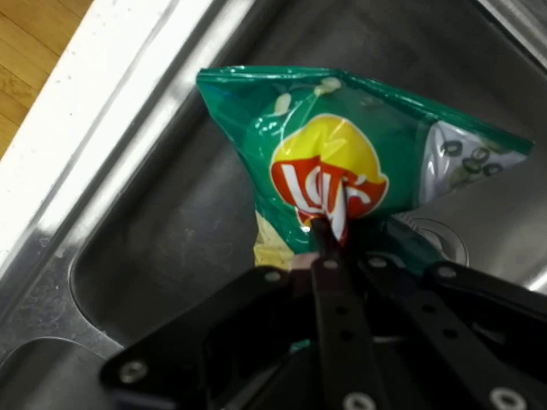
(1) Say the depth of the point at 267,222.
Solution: About 17.4 cm.
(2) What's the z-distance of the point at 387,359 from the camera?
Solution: About 9.1 cm from the camera.
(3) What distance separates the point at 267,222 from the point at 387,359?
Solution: It comes to 9.1 cm.
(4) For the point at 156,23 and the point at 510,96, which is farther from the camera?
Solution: The point at 510,96, it's more distant.
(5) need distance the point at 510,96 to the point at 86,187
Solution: About 32.8 cm.
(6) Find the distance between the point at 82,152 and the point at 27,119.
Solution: approx 4.3 cm
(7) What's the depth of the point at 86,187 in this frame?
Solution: Roughly 28.9 cm.
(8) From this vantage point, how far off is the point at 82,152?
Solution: About 28.2 cm from the camera.
